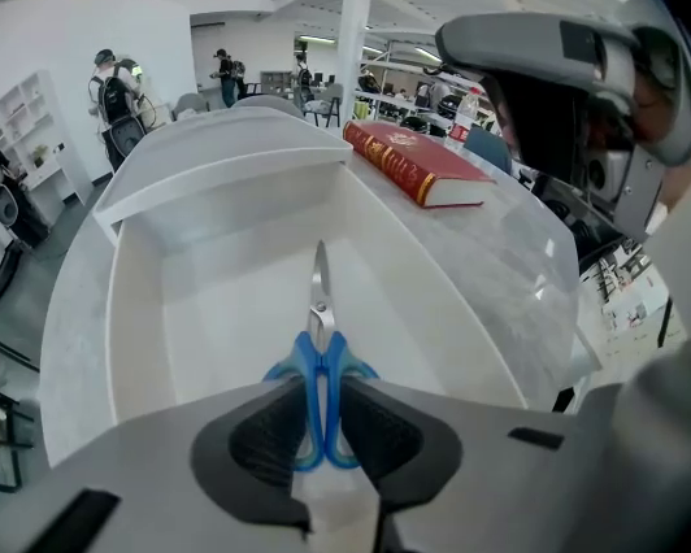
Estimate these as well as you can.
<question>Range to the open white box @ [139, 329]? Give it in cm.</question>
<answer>around 7.4 centimetres</answer>
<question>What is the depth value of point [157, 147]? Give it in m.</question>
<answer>around 0.130 metres</answer>
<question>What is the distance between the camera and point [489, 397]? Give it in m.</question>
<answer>around 0.092 metres</answer>
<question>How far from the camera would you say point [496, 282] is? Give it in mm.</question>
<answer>around 207 millimetres</answer>
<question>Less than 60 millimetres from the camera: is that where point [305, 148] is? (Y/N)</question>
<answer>N</answer>
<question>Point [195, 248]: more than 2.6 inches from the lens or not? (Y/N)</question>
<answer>Y</answer>
